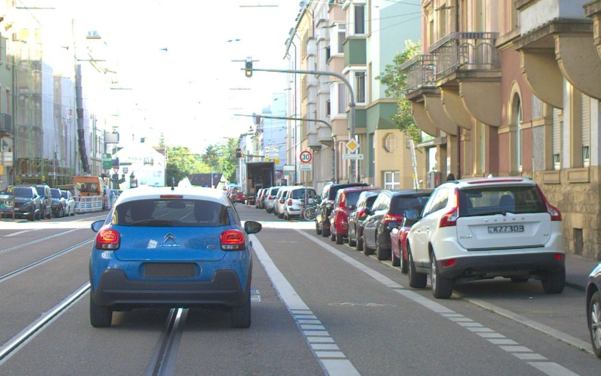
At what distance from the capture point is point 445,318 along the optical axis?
1894 cm

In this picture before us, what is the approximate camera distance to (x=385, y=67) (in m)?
77.1

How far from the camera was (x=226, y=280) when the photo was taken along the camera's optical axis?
15873 millimetres

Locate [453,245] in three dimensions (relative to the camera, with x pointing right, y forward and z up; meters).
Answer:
(2.11, 22.25, -0.79)

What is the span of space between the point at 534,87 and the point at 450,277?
17001 mm

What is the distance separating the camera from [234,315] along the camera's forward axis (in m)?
16.3

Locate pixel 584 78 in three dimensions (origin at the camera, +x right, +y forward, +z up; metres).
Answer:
(5.14, 29.34, 1.97)

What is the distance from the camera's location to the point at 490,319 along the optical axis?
1896 cm

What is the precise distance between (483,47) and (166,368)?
32.4 meters

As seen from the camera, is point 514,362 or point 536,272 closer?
point 514,362

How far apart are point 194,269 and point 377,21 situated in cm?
6314

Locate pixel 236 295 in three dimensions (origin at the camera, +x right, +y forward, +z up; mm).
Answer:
(-627, 15846, -1049)

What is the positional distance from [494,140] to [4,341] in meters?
29.7

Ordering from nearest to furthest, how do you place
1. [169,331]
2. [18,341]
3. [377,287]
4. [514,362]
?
[514,362] → [18,341] → [169,331] → [377,287]

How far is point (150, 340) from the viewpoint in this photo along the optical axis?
15.6 meters

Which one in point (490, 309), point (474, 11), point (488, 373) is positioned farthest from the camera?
point (474, 11)

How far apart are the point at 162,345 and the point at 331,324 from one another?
3.13 meters

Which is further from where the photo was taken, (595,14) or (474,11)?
(474,11)

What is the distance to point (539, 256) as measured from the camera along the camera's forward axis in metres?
22.0

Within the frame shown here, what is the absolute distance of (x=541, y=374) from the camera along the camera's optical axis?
13380 millimetres

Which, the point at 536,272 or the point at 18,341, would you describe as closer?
the point at 18,341

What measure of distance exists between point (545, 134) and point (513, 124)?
396cm

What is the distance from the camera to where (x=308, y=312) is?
19190 mm
